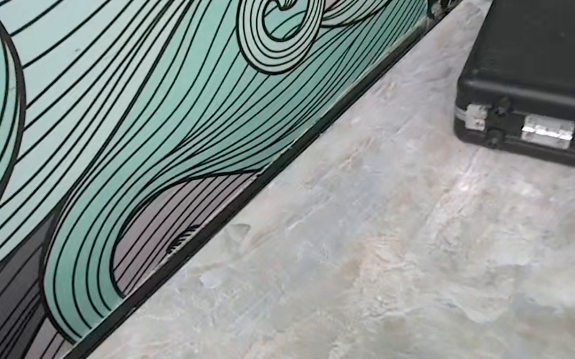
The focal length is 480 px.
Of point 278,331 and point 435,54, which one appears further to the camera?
point 435,54

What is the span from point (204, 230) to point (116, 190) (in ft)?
0.361

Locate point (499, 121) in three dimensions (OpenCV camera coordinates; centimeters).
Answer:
(16.0, -4.1, 34.7)

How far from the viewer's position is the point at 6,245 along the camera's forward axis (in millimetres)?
318

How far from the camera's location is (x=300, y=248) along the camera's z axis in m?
0.355

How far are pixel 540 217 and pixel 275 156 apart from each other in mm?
249

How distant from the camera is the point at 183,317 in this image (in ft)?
1.104

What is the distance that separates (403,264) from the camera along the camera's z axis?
0.328m

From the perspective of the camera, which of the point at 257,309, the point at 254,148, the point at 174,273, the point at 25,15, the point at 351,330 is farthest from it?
the point at 254,148

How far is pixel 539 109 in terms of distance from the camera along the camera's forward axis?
321 millimetres

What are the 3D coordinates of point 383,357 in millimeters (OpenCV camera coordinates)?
(59, 99, 290)

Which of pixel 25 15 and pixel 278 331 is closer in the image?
pixel 25 15

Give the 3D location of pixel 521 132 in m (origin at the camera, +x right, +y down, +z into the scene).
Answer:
(0.174, -0.032, 0.342)

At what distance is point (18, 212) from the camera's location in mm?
315

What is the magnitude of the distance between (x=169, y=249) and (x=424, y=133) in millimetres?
237

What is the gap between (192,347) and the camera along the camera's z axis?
32.2 cm

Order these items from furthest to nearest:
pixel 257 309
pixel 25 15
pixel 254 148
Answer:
pixel 254 148
pixel 257 309
pixel 25 15

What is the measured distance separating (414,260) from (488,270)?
0.159ft

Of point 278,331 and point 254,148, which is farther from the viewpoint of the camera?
point 254,148

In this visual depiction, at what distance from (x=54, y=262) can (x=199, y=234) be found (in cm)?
12.9

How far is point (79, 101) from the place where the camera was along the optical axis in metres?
0.314

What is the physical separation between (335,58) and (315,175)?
15.1 centimetres

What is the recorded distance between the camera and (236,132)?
42.8cm
